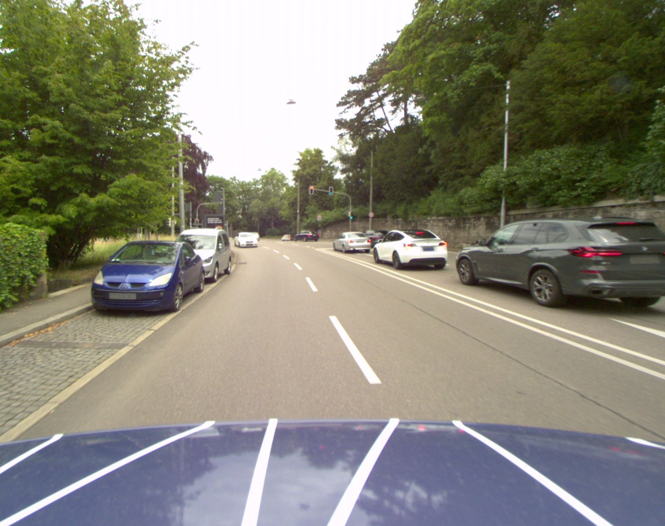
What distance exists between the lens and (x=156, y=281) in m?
6.52

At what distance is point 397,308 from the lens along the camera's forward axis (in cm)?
834

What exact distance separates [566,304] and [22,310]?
10.5 m

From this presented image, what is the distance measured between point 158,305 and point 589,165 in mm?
16118

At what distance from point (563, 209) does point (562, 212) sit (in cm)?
45

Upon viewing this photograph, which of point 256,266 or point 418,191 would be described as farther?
point 418,191

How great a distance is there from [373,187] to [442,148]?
15.5m

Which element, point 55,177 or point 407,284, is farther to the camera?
point 407,284

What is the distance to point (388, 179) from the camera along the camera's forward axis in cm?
3819

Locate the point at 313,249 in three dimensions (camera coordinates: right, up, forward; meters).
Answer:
(-1.78, 1.11, 29.98)

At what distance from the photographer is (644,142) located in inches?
560

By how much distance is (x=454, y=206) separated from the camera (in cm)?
2519

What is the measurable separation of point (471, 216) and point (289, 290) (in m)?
16.1

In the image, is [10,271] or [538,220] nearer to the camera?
[10,271]

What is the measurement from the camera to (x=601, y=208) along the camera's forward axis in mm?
15017

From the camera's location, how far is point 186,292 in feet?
25.4

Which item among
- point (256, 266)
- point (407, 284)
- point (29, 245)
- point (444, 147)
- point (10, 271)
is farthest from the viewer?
point (444, 147)

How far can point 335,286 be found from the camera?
1167cm

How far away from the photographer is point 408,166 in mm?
31274

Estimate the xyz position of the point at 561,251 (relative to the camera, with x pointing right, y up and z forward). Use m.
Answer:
(4.20, 0.25, 7.59)

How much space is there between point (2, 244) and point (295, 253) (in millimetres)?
21232

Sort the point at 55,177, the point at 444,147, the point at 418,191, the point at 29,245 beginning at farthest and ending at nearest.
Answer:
the point at 418,191 > the point at 444,147 > the point at 55,177 > the point at 29,245

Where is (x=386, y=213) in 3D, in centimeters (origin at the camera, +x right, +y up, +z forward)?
(549, 554, 4078)
